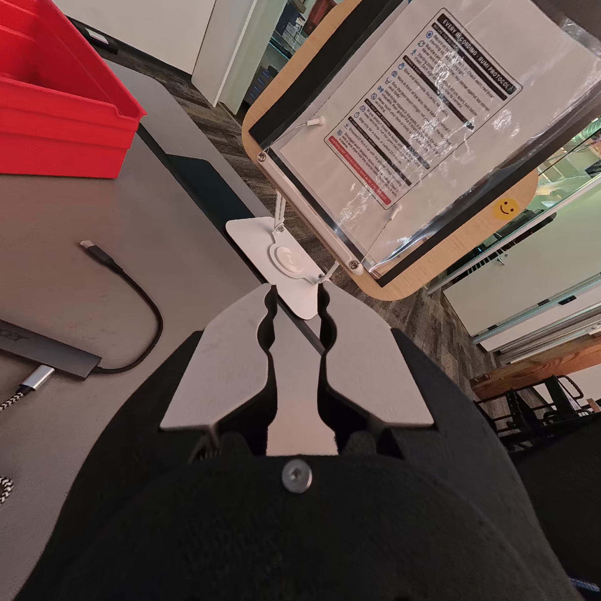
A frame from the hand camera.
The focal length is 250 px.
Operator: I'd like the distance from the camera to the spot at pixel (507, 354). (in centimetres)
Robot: 393.3 cm from the camera.
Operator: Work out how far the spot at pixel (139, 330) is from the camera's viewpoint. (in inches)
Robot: Estimated at 10.0 in.
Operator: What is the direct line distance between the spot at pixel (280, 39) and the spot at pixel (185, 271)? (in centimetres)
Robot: About 365.9 cm, straight-line.
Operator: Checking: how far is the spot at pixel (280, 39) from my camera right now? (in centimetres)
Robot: It's 271.6 cm away.
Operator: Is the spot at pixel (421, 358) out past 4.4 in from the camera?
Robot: no
